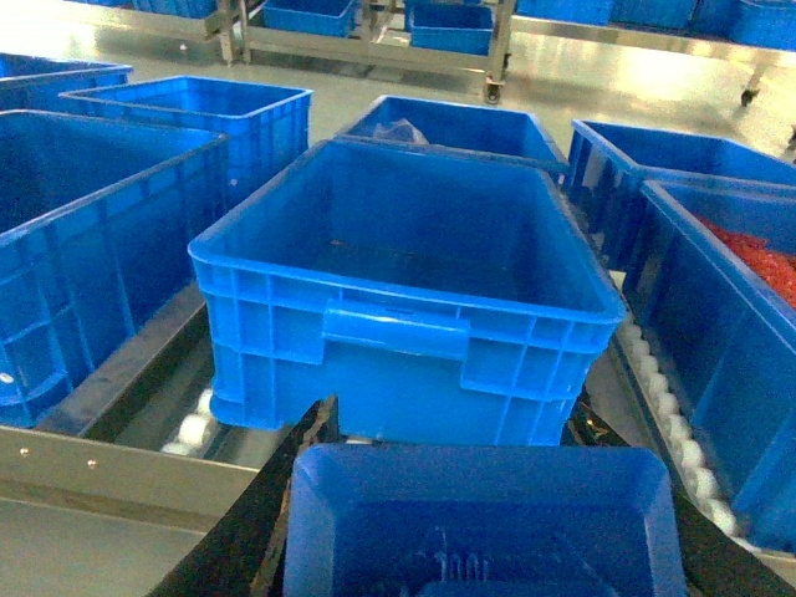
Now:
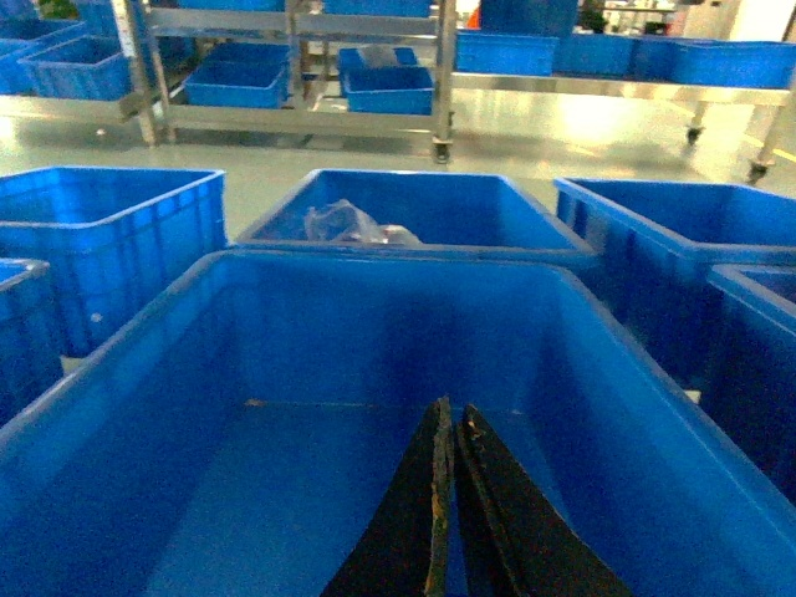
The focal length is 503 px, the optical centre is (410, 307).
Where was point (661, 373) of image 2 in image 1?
[567, 215]
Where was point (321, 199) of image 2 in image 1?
[386, 119]
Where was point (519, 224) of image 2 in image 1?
[533, 150]
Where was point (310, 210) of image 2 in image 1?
[377, 126]
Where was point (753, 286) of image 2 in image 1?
[662, 193]
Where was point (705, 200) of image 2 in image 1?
[696, 150]
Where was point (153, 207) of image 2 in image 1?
[270, 111]
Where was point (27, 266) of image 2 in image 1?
[218, 135]
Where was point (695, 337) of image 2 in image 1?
[631, 231]
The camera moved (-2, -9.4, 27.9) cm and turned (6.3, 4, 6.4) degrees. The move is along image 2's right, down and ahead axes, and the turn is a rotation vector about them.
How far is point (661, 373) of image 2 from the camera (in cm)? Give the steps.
Same point in image 1: (567, 215)
Lens distortion: small
Corrected for the turn = (567, 215) rotated by (-6.3, -4, -6.4) degrees = (519, 258)
Parallax in x = 519 - 661 = -142 px
Pixels from centre = 519 - 410 = 109 px
Depth = (focal length · move right - pixels from centre · move ahead) / parallax = (503 · (-2) - 109 · 27.9) / (-142) = (-1006 - 3041.1) / (-142) = -4047.1 / (-142) = 28.5 cm
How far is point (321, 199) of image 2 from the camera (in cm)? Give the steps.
Same point in image 1: (386, 119)
Lens distortion: small
Corrected for the turn = (386, 119) rotated by (-6.3, -4, -6.4) degrees = (335, 184)
Parallax in y = 184 - 199 = -15 px
Pixels from centre = 184 - 307 = -123 px
Depth = (focal length · move down - pixels from centre · move ahead) / parallax = (503 · (-9.4) - (-123) · 27.9) / (-15) = (-4728.2 - (-3431.7)) / (-15) = -1296.5 / (-15) = 86.4 cm
